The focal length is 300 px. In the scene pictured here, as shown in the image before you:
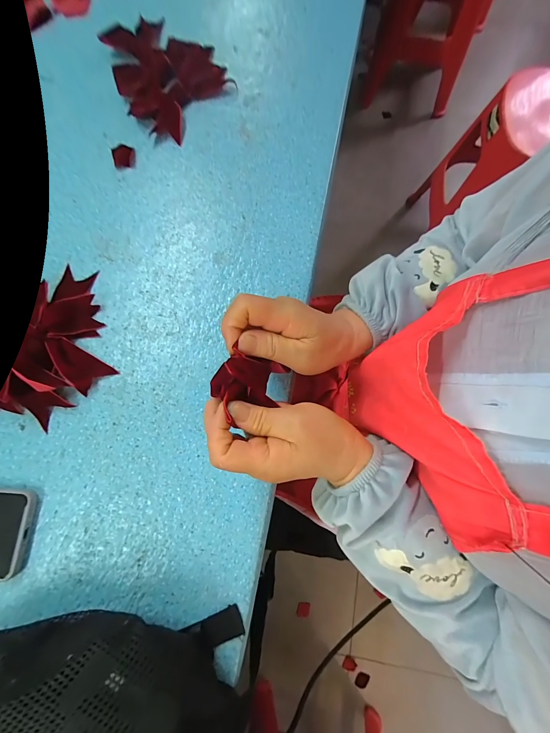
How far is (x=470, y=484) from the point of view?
19.7 centimetres

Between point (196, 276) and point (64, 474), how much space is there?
0.249m

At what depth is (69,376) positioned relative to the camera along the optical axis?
31.0 centimetres

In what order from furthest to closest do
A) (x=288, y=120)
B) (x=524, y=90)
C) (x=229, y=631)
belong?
(x=524, y=90)
(x=288, y=120)
(x=229, y=631)

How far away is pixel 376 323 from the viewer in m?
0.284

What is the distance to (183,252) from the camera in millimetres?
359

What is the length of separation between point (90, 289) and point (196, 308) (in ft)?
0.415

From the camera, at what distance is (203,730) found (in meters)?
0.227

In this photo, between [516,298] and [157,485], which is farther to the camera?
[157,485]

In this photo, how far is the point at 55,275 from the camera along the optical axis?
0.347 m

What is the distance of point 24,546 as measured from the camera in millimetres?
289

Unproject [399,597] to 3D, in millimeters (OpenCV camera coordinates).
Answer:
(101, 189, 249)

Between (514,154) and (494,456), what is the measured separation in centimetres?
94.9

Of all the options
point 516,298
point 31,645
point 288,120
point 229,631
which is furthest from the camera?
point 288,120

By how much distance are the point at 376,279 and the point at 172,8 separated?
0.500 m

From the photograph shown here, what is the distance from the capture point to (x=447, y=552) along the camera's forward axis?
232 millimetres

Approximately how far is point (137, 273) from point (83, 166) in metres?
0.170

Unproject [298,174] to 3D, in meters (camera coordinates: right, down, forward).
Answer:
(0.029, -0.241, 0.381)

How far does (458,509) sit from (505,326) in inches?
4.95

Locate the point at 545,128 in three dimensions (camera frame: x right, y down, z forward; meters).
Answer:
(0.643, -0.567, 0.721)

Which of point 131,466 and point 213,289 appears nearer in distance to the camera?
point 131,466

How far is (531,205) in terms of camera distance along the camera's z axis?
21.4 cm

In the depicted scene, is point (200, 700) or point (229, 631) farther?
point (229, 631)
